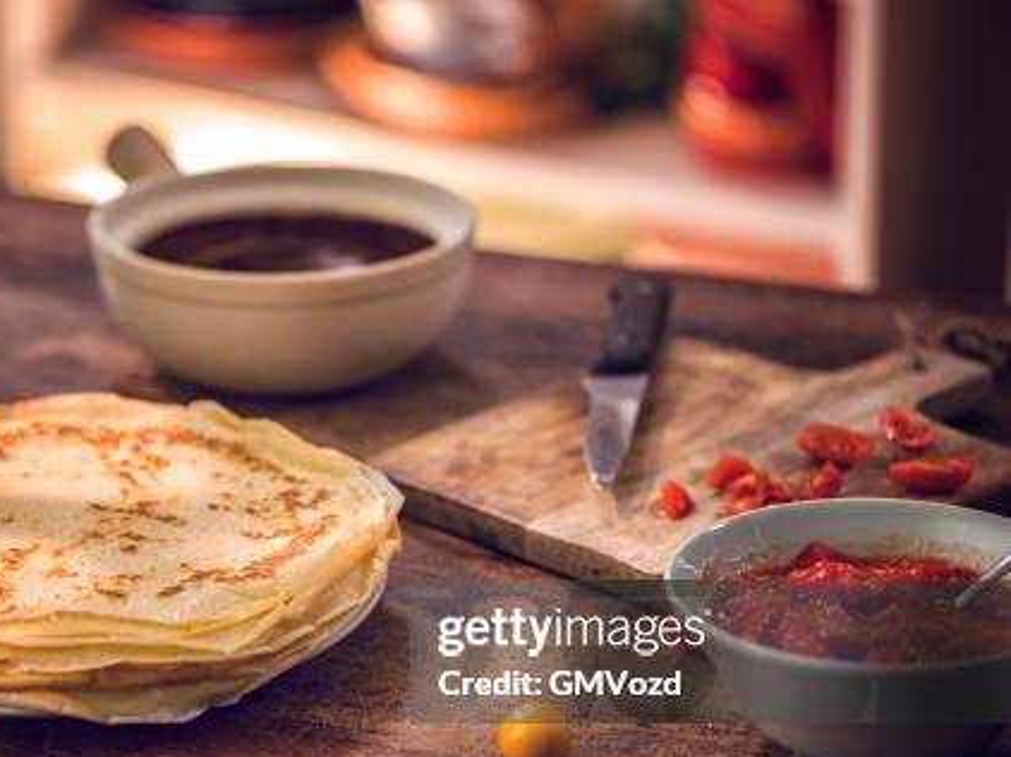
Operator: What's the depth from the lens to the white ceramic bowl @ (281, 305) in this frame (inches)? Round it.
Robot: From the lens, the white ceramic bowl @ (281, 305) is about 58 inches away.
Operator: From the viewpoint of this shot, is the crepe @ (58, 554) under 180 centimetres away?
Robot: Yes.
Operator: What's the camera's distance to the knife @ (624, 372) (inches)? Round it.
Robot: The depth of the knife @ (624, 372) is 59 inches.
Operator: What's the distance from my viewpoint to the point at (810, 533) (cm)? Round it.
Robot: From the lens, the point at (810, 533) is about 129 centimetres away.
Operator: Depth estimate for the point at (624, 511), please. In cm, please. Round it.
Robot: From the viewpoint of this photo, the point at (624, 511) is 138 centimetres away.
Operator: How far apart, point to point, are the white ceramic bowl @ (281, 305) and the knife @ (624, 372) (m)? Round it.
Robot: From the white ceramic bowl @ (281, 305) to the knife @ (624, 372) it is 0.16 metres.
